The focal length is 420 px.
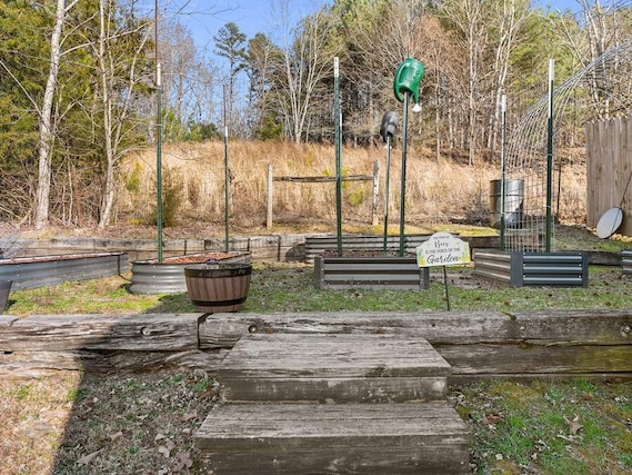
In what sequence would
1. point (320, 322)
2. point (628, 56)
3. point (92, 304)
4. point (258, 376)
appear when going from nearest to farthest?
point (258, 376) < point (320, 322) < point (92, 304) < point (628, 56)

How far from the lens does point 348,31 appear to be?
2556 cm

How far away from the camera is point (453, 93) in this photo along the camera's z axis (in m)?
23.4

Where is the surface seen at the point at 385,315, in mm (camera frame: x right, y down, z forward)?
(441, 489, 2613)

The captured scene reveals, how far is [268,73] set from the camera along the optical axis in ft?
87.4

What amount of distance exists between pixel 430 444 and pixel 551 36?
27.3 m

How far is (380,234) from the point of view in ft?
33.5

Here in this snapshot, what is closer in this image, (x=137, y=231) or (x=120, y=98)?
(x=137, y=231)

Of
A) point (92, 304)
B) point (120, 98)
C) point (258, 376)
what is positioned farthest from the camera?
point (120, 98)

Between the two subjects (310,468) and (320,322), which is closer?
(310,468)

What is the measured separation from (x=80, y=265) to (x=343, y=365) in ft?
18.3

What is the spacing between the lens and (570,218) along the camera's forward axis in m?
12.8

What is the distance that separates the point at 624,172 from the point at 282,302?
9.01 meters

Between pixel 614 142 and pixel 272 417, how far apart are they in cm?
1102

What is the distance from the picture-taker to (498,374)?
256cm

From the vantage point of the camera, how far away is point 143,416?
2.39 metres

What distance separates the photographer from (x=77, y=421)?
2.39m

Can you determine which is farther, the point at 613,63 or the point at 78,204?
the point at 78,204

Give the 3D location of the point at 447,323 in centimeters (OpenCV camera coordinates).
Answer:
(80, 52, 254)

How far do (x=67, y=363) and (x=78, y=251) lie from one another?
6552 mm

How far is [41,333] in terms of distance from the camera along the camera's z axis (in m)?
2.66

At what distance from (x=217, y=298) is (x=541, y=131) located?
20.1 ft

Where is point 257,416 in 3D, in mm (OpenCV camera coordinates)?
(-252, 768, 1800)
